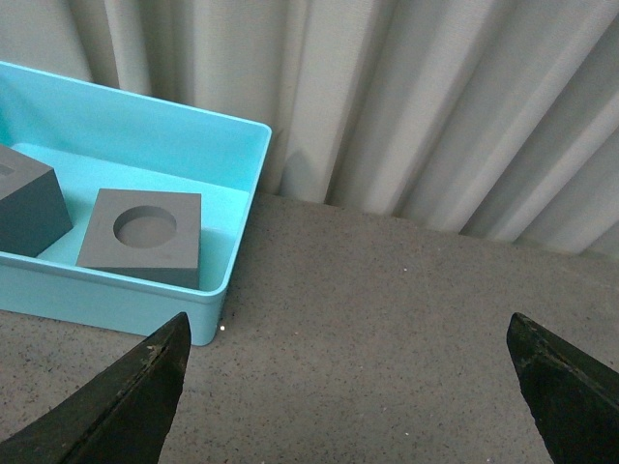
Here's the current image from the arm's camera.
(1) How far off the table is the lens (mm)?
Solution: The camera is at 336mm.
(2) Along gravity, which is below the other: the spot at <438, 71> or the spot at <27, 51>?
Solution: It's the spot at <27, 51>.
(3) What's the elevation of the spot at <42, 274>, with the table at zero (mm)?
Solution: Its height is 84mm.
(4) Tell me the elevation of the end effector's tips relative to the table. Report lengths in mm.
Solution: The tips are 252mm up.
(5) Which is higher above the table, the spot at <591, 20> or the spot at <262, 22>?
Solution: It's the spot at <591, 20>.
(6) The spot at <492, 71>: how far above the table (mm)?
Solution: Its height is 203mm.
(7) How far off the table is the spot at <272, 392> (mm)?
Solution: Its height is 0mm.
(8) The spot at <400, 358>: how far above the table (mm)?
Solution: It's 0mm up.
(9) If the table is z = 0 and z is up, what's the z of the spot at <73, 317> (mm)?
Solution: Its height is 15mm.
